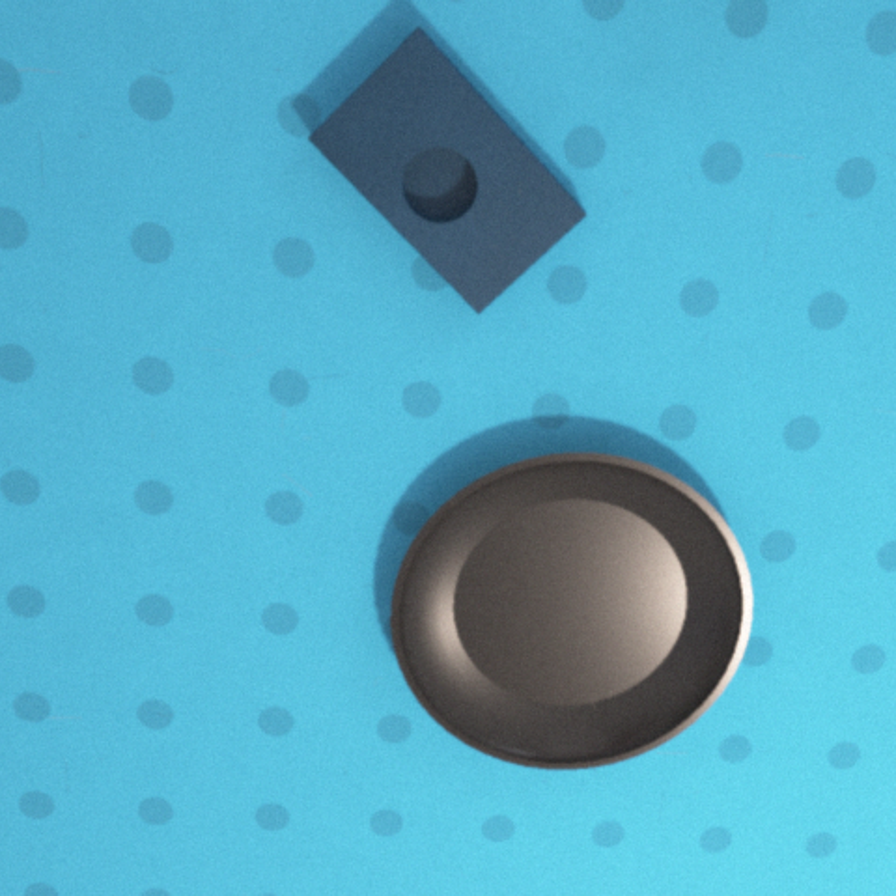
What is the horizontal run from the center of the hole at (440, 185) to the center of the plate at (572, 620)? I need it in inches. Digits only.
6.4
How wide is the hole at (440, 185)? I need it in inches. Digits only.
0.9
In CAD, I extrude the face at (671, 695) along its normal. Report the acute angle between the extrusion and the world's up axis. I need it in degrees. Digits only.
24
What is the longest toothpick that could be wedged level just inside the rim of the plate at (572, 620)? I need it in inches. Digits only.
4.9
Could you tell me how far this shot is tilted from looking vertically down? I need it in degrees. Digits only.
22
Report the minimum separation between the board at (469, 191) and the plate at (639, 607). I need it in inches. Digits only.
2.1
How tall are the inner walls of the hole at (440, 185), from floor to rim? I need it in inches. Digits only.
0.3
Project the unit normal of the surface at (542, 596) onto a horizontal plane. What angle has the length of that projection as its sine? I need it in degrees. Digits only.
0
